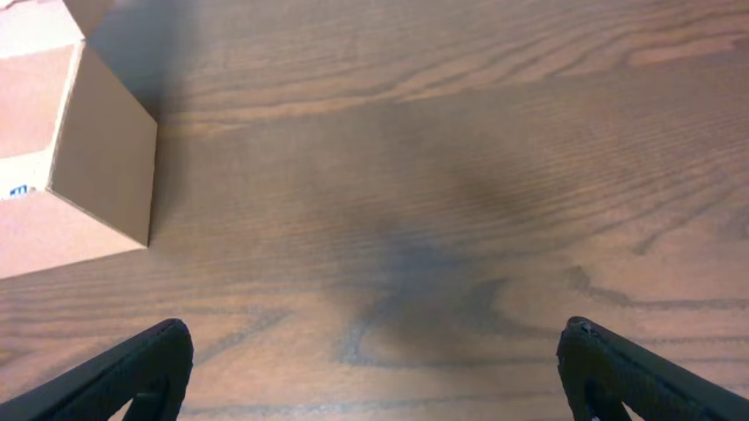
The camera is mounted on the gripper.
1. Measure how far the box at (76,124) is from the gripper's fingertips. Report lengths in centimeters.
27.1
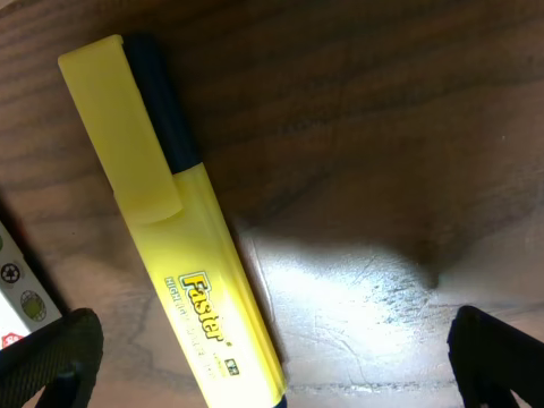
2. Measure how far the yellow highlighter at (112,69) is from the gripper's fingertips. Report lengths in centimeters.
7.5
